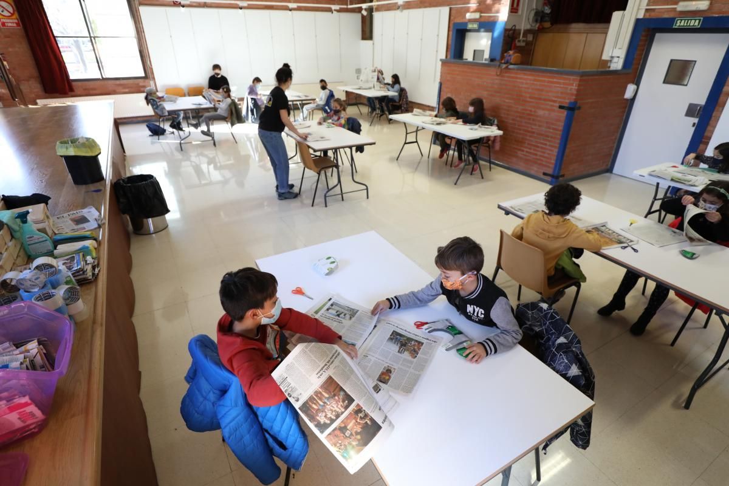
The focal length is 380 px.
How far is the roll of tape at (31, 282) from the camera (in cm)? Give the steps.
Edges: (15, 283), (47, 283)
Actual size ≈ 11.3 cm
Apparent size = 47 − 15 = 32 px
Distance from the camera = focal length × actual size ÷ apparent size = 380 × 11.3 ÷ 32 = 134.2 cm
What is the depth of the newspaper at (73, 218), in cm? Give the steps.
Edges: (53, 227), (99, 214)
Actual size ≈ 27.3 cm
Apparent size = √((99 − 53)² + (227 − 214)²) = 48 px
Distance from the camera = focal length × actual size ÷ apparent size = 380 × 27.3 ÷ 48 = 216.1 cm
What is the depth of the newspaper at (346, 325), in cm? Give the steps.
Edges: (314, 306), (367, 338)
Actual size ≈ 27.6 cm
Apparent size = √((367 − 314)² + (338 − 306)²) = 62 px
Distance from the camera = focal length × actual size ÷ apparent size = 380 × 27.6 ÷ 62 = 169.2 cm
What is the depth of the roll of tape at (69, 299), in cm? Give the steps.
Edges: (64, 285), (78, 316)
Actual size ≈ 12.7 cm
Apparent size = √((78 − 64)² + (316 − 285)²) = 34 px
Distance from the camera = focal length × actual size ÷ apparent size = 380 × 12.7 ÷ 34 = 141.9 cm
